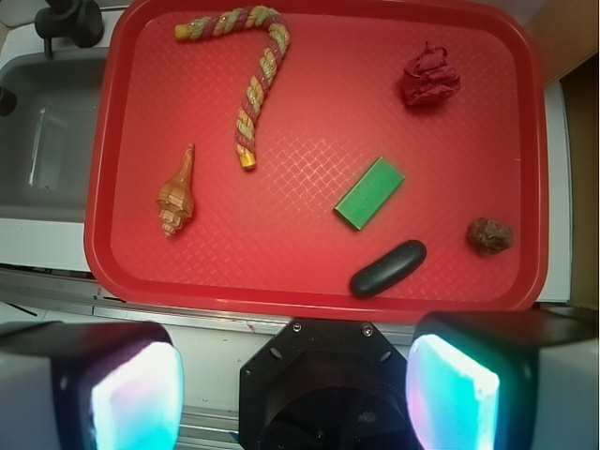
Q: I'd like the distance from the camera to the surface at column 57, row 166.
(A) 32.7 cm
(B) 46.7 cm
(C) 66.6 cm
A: (A)
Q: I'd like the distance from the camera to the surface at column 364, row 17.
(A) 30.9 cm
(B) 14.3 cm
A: (A)
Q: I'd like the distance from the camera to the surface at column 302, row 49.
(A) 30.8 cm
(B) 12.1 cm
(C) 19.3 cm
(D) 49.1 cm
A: (A)
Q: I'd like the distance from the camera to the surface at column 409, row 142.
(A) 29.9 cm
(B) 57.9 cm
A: (A)
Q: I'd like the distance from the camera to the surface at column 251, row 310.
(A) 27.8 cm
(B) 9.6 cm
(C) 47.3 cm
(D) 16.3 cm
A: (A)
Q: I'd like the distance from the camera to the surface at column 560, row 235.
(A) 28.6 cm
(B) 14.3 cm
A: (A)
